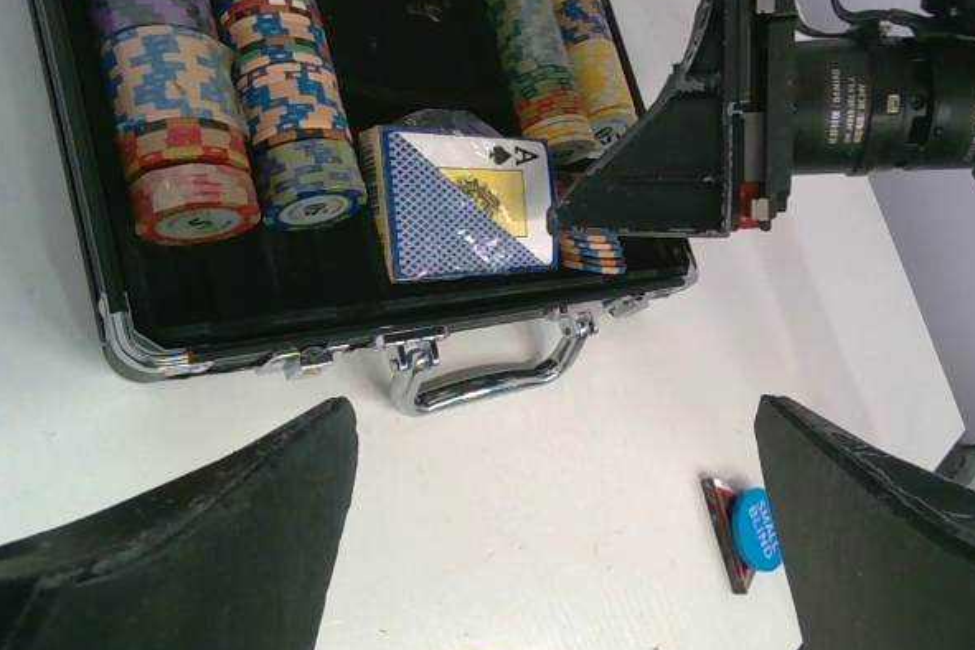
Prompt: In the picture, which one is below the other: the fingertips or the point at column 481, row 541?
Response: The point at column 481, row 541

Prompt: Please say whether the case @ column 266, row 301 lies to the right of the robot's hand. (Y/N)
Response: N

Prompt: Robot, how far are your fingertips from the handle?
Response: Approximately 17.1 cm

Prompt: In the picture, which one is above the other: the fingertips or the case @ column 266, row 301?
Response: The case @ column 266, row 301

